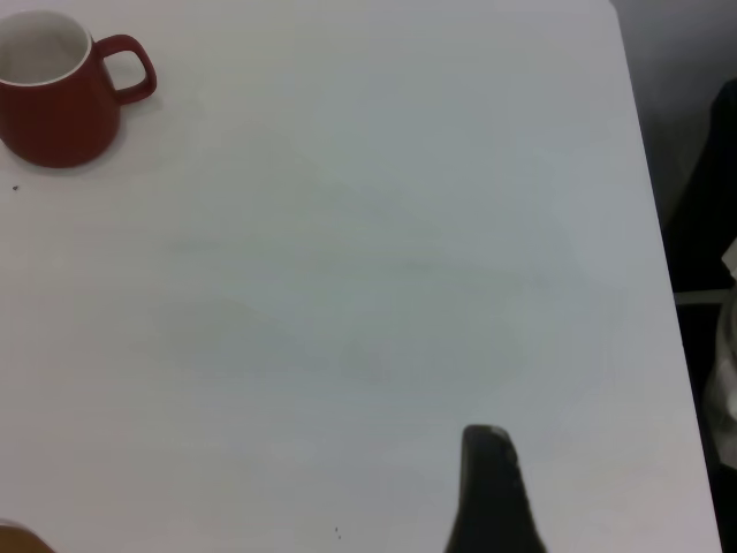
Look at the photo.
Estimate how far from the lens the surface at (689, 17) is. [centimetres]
77.7
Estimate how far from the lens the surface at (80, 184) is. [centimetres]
54.9
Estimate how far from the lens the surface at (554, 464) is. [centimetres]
47.0
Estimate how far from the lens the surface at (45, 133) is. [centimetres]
50.8
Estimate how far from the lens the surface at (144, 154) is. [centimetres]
56.7
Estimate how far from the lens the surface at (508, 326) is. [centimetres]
51.8
